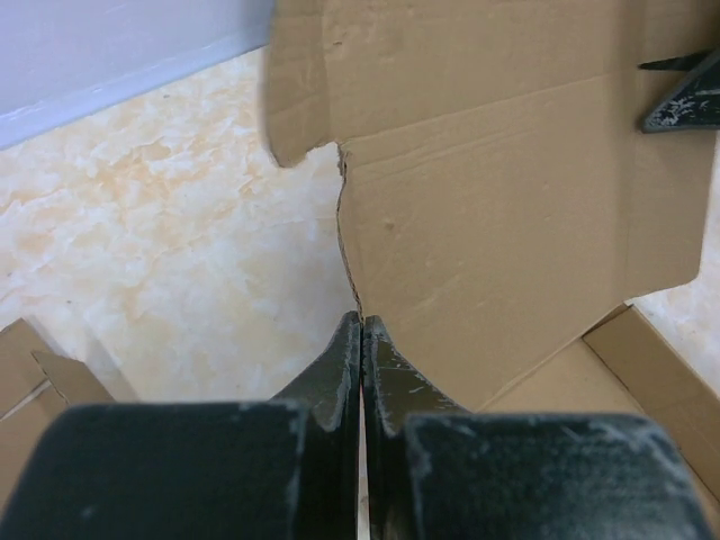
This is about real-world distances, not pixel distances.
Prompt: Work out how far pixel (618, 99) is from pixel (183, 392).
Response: 370 mm

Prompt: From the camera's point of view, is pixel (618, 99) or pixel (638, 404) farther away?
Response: pixel (638, 404)

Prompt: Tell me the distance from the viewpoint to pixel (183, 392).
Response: 342 mm

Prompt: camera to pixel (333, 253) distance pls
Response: 415 mm

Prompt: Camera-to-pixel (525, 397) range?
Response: 370 mm

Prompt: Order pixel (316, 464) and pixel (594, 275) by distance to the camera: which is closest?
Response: pixel (316, 464)

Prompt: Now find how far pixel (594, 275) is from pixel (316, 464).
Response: 312 mm

